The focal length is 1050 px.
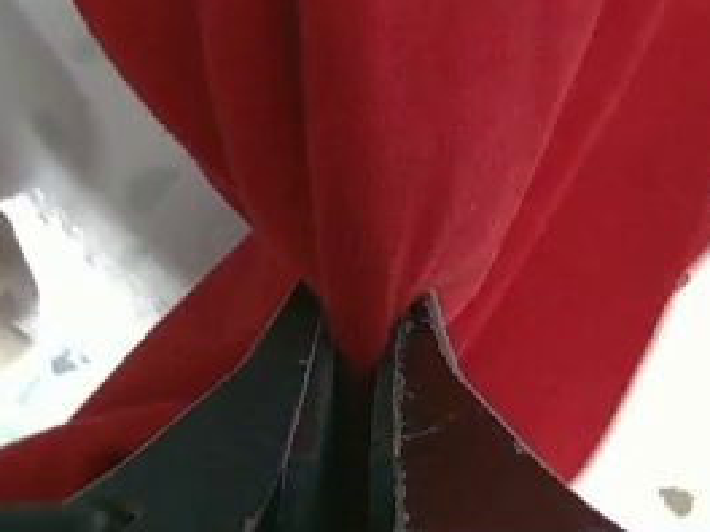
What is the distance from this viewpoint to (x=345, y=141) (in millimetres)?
149

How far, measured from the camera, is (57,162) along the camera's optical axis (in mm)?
286

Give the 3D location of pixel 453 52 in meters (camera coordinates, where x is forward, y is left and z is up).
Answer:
(0.158, -0.015, 0.033)

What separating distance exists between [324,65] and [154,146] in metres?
0.15

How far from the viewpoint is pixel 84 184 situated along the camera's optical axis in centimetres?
29.0

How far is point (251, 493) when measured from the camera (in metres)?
0.08

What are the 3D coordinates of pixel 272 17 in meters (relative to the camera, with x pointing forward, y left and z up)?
(0.152, 0.012, 0.037)

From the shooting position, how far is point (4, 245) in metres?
0.29

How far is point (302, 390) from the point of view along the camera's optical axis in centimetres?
10.4

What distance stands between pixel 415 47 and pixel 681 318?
0.732 feet

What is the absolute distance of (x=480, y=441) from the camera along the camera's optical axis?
91 mm

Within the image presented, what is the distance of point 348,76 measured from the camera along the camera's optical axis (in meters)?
0.15

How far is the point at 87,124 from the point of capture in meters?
0.28

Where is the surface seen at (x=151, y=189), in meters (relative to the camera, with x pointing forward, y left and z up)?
(0.294, 0.056, 0.022)
